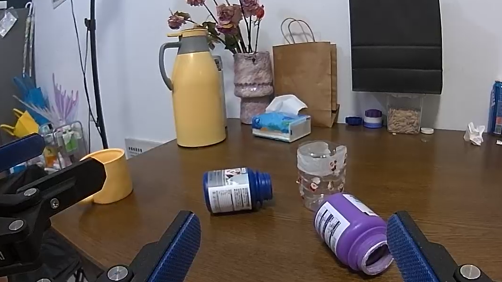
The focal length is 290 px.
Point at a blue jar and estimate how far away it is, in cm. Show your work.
Location: (231, 190)
Endpoints: (203, 192), (271, 187)
Span in the image = sqrt((271 - 203)**2 + (192 - 187)**2) = 68 px
Physical span ~ 9.7 cm
Depth = focal length * physical span / span in the image = 290 * 9.7 / 68 = 41.4 cm
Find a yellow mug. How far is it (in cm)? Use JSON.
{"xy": [118, 185], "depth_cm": 44.3}
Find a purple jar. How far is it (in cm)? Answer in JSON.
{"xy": [346, 224], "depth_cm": 28.5}
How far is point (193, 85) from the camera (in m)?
0.70
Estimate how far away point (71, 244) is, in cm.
31.4
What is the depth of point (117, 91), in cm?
136.1
